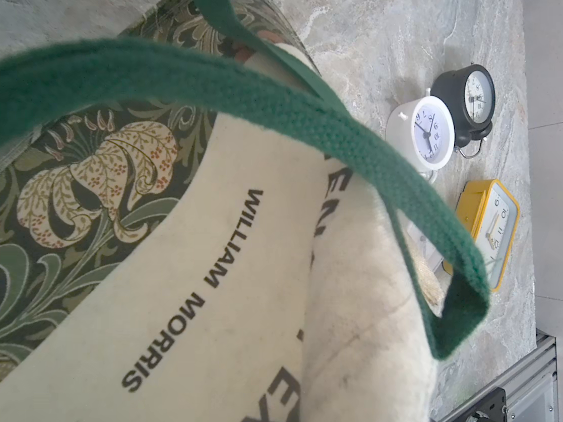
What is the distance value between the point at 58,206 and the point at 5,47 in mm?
138

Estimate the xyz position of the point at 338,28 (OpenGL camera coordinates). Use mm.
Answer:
(68, 196, -390)

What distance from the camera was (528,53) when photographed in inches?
23.94

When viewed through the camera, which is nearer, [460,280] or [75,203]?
[460,280]

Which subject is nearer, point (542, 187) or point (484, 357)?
point (484, 357)

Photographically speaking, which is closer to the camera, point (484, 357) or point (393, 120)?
point (393, 120)

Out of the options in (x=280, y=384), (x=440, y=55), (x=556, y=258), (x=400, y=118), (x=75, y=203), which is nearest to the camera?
(x=280, y=384)

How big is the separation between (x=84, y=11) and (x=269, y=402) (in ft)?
1.020

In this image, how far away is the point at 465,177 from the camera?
1.692ft

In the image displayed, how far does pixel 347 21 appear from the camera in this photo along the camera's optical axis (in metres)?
0.396

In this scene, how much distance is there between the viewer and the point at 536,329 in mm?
663

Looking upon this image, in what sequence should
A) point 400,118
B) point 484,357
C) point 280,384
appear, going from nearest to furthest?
point 280,384, point 400,118, point 484,357

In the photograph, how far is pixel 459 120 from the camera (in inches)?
17.72

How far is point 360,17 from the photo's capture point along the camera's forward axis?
15.94 inches

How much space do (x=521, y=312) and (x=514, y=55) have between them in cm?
45.3

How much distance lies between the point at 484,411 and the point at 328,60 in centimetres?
55.2

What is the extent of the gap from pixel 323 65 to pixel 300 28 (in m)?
0.042

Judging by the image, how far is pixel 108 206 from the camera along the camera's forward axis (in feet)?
0.623

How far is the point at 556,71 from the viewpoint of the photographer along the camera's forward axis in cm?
57.5

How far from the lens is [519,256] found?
601mm

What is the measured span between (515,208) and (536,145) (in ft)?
0.533

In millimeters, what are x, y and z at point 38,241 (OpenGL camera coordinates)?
(-129, -16, -193)

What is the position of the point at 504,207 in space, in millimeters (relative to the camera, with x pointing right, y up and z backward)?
(369, 5, -526)
